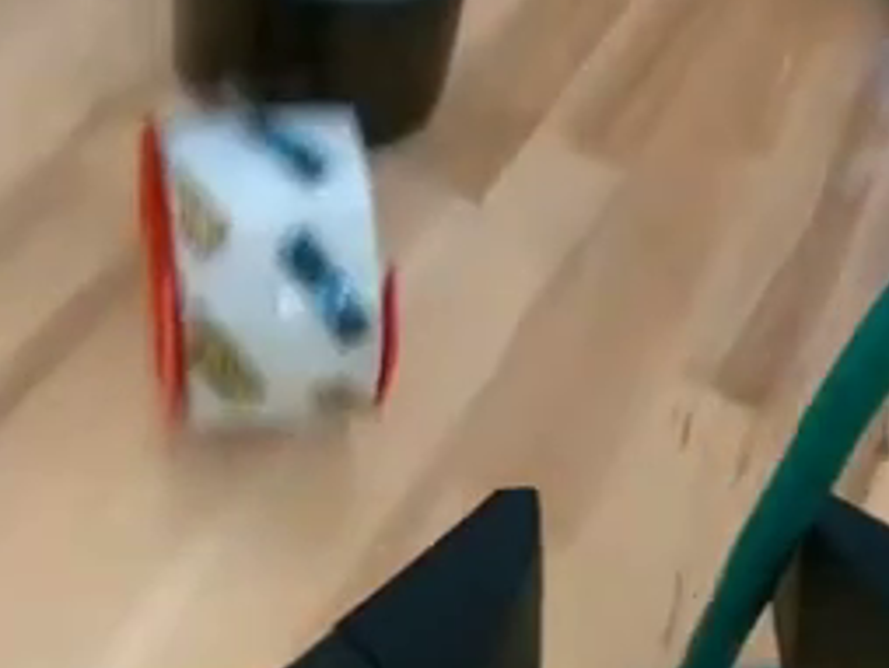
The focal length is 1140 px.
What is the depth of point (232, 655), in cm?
30.4
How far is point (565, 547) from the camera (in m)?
0.348
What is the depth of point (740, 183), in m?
0.470
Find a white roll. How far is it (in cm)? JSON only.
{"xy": [264, 267], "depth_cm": 27.8}
